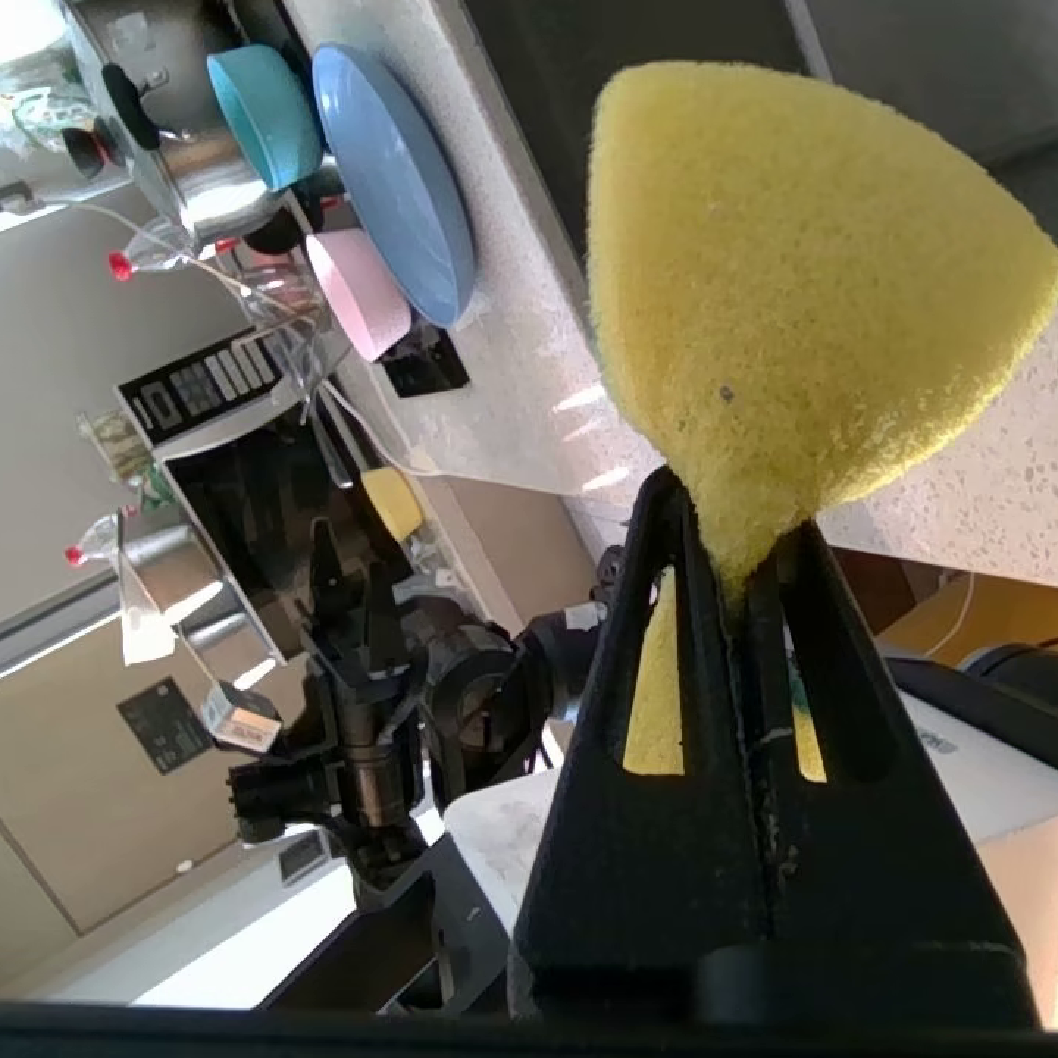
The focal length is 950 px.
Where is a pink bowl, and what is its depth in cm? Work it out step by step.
Position in the image: (368, 303)
Edges: (327, 232), (391, 346)
Size in pixels = sqrt((391 - 327)^2 + (346 - 232)^2) = 131 px
Actual size ≈ 11.2 cm
Depth = focal length * actual size / size in pixels = 950 * 11.2 / 131 = 81.2 cm
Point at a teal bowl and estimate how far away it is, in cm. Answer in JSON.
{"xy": [263, 100], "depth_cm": 79.1}
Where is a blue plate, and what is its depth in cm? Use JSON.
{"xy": [400, 185], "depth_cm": 62.7}
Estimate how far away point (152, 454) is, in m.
1.341
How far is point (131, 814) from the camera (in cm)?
306.3
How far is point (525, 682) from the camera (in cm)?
68.6
